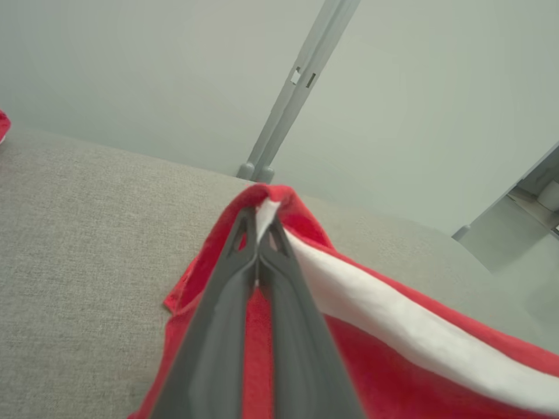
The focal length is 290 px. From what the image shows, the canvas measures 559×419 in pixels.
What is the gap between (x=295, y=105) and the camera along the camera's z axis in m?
0.65

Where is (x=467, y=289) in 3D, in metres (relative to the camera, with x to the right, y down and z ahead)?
(0.308, 0.132, 0.496)

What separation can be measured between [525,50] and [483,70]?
0.401ft

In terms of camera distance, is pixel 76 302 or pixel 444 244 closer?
pixel 76 302

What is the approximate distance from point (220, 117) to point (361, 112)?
0.35 meters

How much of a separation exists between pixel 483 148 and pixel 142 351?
1.07 meters

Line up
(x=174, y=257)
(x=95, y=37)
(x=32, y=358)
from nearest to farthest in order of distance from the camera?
(x=32, y=358) → (x=174, y=257) → (x=95, y=37)

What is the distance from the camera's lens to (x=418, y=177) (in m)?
0.93

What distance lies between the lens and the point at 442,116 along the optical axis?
0.79 meters

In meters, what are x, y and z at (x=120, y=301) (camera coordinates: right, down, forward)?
(-0.109, 0.064, 0.183)

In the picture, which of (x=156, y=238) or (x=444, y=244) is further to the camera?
(x=444, y=244)

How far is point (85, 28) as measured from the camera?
42.4cm

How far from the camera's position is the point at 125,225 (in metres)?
0.23

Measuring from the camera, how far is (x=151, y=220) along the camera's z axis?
248 millimetres

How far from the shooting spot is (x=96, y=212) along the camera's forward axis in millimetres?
224

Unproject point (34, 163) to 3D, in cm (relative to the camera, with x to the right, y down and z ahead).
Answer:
(-22.5, -4.3, 23.0)

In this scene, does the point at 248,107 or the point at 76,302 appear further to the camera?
the point at 248,107

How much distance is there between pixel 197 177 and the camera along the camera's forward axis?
0.35 m

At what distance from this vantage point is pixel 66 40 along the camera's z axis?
0.42m

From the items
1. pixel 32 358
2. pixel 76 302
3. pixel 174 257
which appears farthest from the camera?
pixel 174 257

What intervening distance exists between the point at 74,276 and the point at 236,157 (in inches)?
21.04

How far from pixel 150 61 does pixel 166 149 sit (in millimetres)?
186

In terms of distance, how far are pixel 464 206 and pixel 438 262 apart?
0.71 metres
